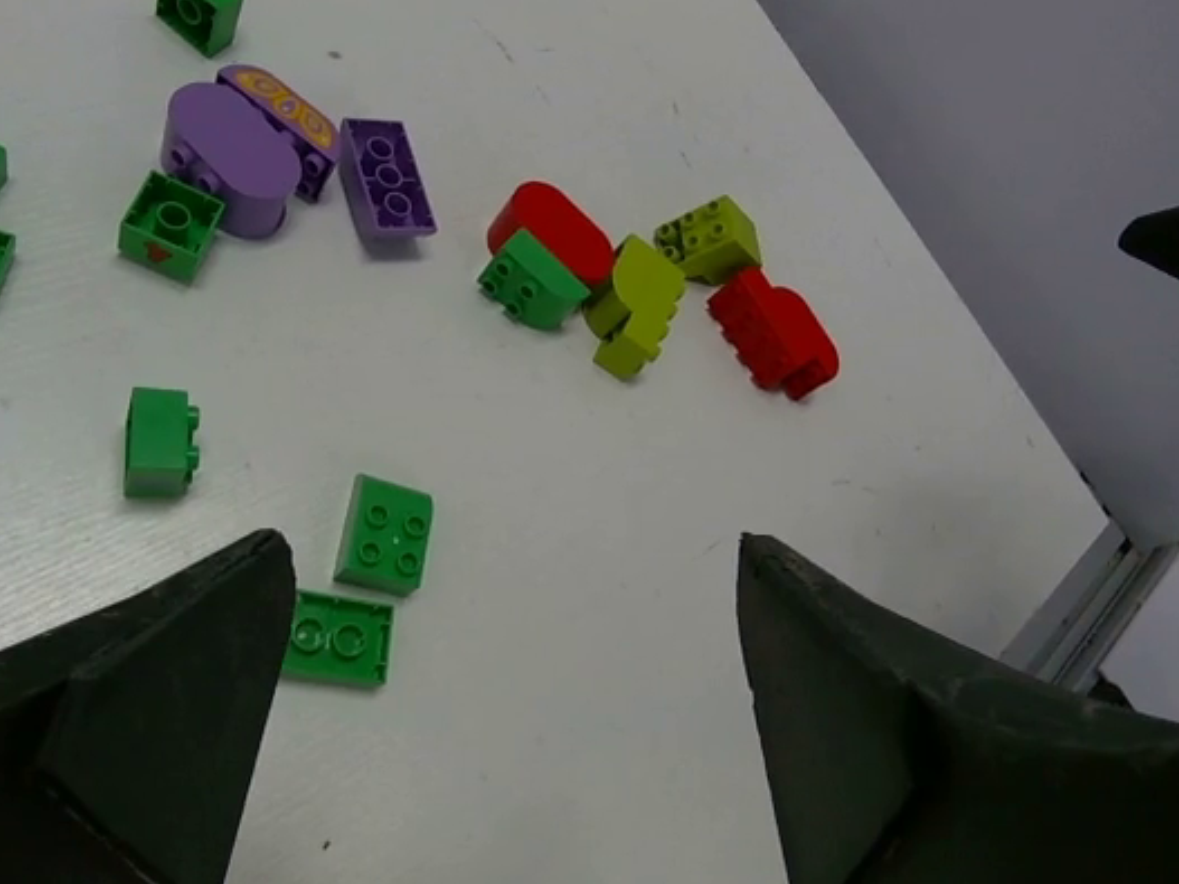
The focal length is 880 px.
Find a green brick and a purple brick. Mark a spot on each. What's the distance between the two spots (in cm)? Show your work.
Green brick: at (197, 3), depth: about 40.3 cm
Purple brick: at (383, 182), depth: about 41.7 cm
Offset across the image: about 11.5 cm
Depth offset = 41.7 - 40.3 = 1.4 cm
Total distance = sqrt(offset across the image^2 + depth offset^2) = sqrt(11.5^2 + 1.4^2) = 11.6 cm
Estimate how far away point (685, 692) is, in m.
0.418
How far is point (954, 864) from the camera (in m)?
0.069
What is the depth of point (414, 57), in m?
0.489
